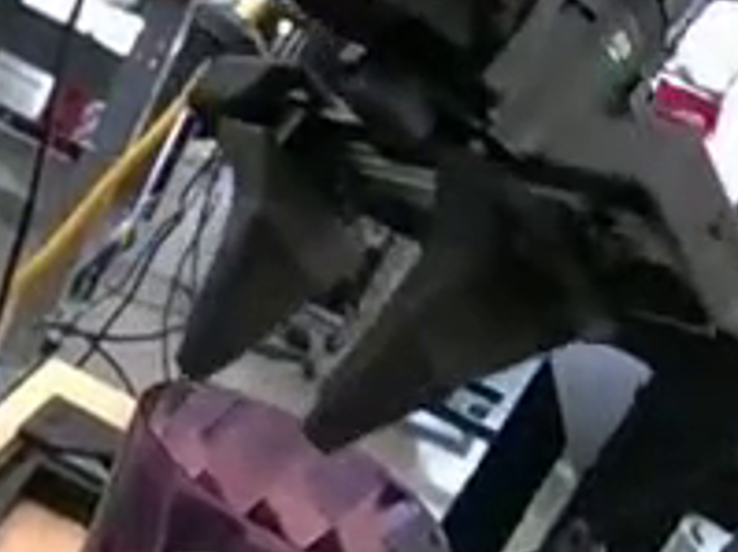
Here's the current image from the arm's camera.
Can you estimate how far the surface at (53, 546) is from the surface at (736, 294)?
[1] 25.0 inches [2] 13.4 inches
[2]

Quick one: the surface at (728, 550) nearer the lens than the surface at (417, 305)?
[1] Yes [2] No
[2]

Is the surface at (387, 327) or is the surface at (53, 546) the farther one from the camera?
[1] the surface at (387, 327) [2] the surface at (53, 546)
[2]

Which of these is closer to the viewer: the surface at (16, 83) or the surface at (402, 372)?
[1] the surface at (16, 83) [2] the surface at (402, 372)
[2]

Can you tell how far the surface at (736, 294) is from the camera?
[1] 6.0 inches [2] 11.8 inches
[2]

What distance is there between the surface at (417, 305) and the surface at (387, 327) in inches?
0.4 inches

